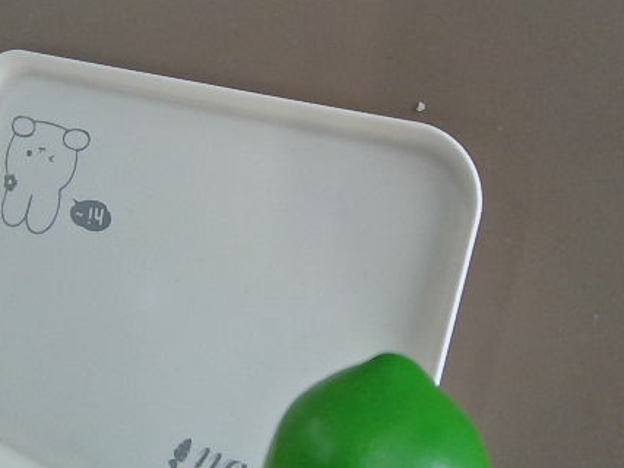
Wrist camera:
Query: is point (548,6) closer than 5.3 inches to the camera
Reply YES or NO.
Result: NO
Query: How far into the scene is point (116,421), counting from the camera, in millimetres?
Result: 348 millimetres
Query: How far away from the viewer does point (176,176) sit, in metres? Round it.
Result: 0.35 metres
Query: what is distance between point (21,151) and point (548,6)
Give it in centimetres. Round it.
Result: 29 centimetres
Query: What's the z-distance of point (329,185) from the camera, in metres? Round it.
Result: 0.31 metres
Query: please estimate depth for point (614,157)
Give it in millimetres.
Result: 268 millimetres
